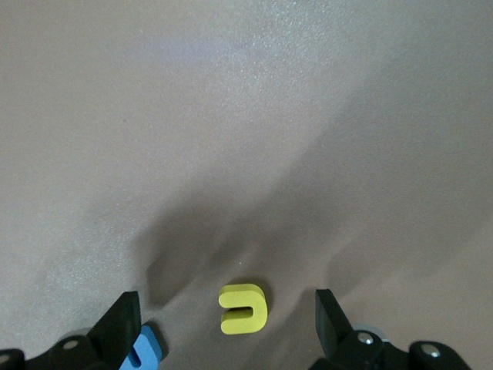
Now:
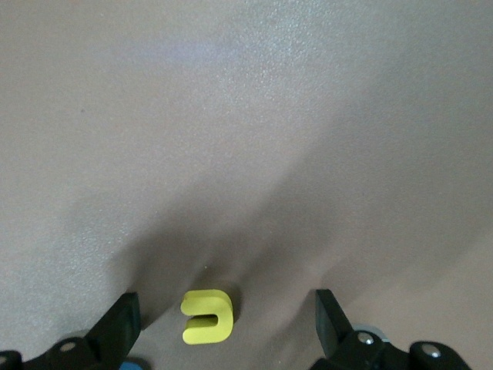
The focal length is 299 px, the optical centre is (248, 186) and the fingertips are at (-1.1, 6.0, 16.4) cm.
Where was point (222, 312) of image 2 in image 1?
[257, 304]
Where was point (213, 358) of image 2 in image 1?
[248, 346]
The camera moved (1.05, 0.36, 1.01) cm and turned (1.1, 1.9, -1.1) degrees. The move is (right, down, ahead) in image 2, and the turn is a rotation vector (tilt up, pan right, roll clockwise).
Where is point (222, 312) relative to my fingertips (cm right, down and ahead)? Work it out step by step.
Match in image 1: (257, 304)
Lens distortion: small
With the camera's turn undone = (257, 304) rotated by (-1.1, -1.9, 1.1) degrees = (245, 311)
Parallax in x = 245 − 222 = 23 px
Pixels from centre = 245 − 248 = -3 px
Depth = (focal length × move right − pixels from centre × move ahead) / parallax = (299 × 1.05 − (-3) × 1.01) / 23 = (313.95 − (-3.03)) / 23 = 316.98 / 23 = 13.8 cm
Right of the camera = (x − centre x) × depth / focal length = (222 − 248) × 13.8 / 299 = -1.2 cm
Down from the camera = (y − centre y) × depth / focal length = (312 − 186) × 13.8 / 299 = 5.8 cm
From the fingertips = (right, down, depth) − fingertips = (-1.2, 5.8, 13.8) − (-1.1, 6.0, 16.4) = (-0.1, -0.2, -2.6) cm
Would closing now pinch that exact spot? maybe
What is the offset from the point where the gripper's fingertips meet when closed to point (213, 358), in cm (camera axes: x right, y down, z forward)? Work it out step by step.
Match in image 1: (248, 346)
Lens distortion: small
With the camera's turn undone = (248, 346) rotated by (-1.1, -1.9, 1.1) degrees = (235, 353)
Parallax in x = 235 − 213 = 22 px
Pixels from centre = 235 − 248 = -13 px
Depth = (focal length × move right − pixels from centre × move ahead) / parallax = (299 × 1.05 − (-13) × 1.01) / 22 = (313.95 − (-13.13)) / 22 = 327.08 / 22 = 14.9 cm
Right of the camera = (x − centre x) × depth / focal length = (213 − 248) × 14.9 / 299 = -1.7 cm
Down from the camera = (y − centre y) × depth / focal length = (358 − 186) × 14.9 / 299 = 8.6 cm
From the fingertips = (right, down, depth) − fingertips = (-1.7, 8.6, 14.9) − (-1.1, 6.0, 16.4) = (-0.6, 2.6, -1.5) cm
Would closing now pinch that exact spot? no
